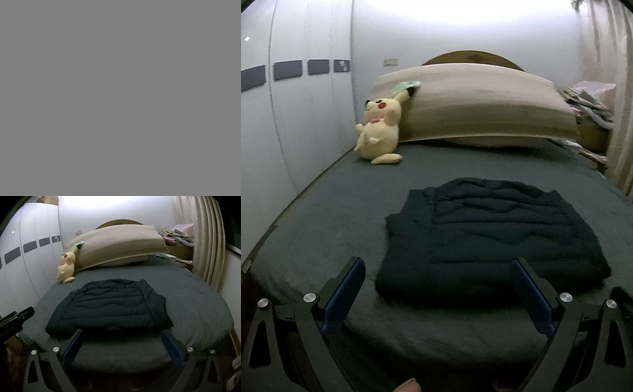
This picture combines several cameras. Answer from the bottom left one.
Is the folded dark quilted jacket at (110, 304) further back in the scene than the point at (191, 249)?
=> No
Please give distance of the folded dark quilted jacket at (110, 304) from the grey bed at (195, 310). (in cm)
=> About 40.2 centimetres
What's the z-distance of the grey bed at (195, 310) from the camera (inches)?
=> About 13.2 inches
